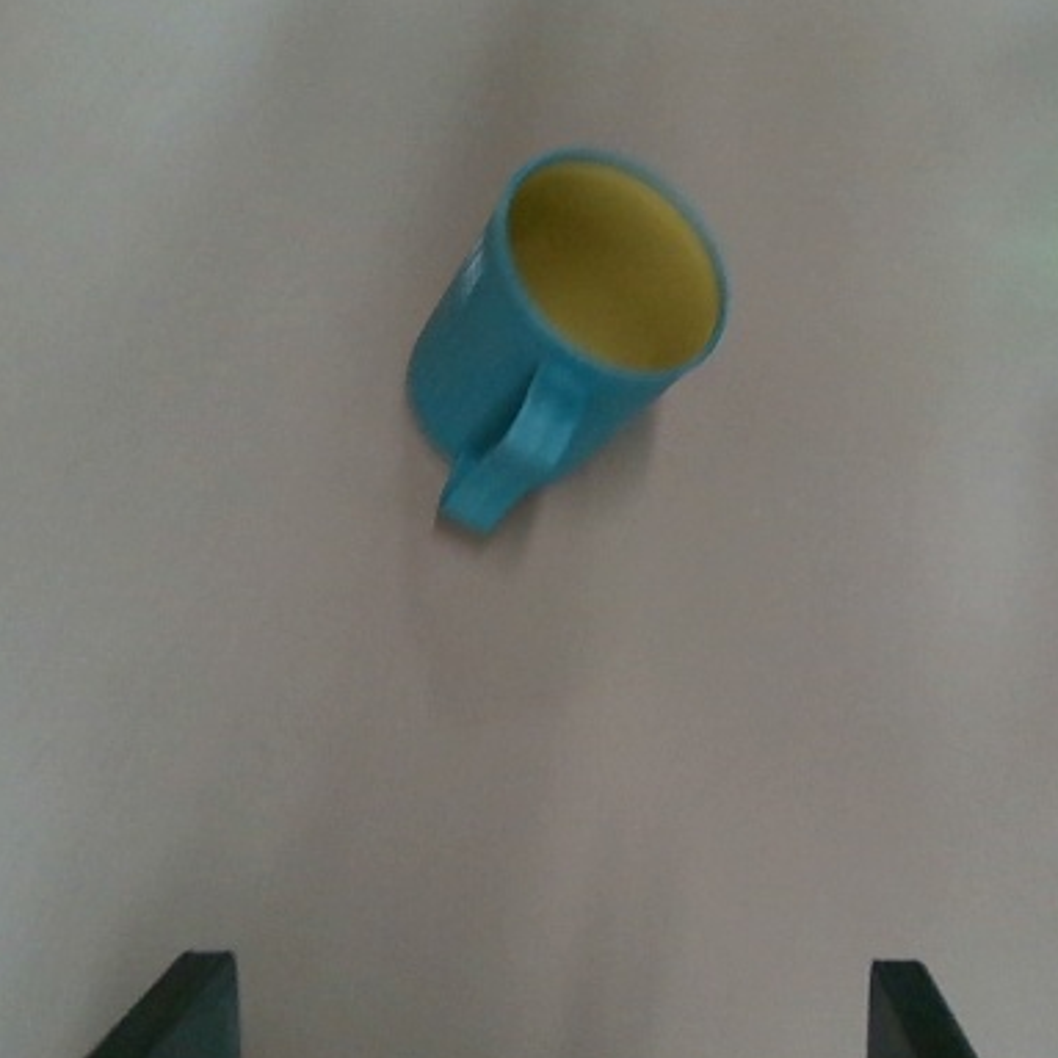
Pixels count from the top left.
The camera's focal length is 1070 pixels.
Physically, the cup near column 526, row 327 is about 11.6 cm in length.
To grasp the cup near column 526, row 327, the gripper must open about 6.9 cm.
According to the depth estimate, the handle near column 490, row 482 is 33.8 cm from the camera.
